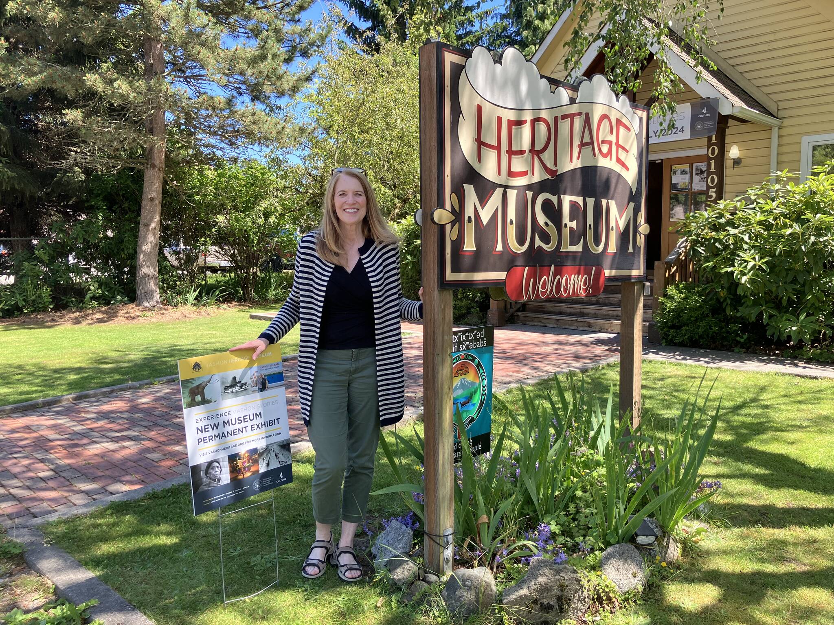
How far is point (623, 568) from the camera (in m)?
2.668
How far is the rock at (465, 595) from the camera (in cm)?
251.2
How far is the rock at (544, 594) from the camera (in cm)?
246.7
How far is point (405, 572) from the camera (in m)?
2.697
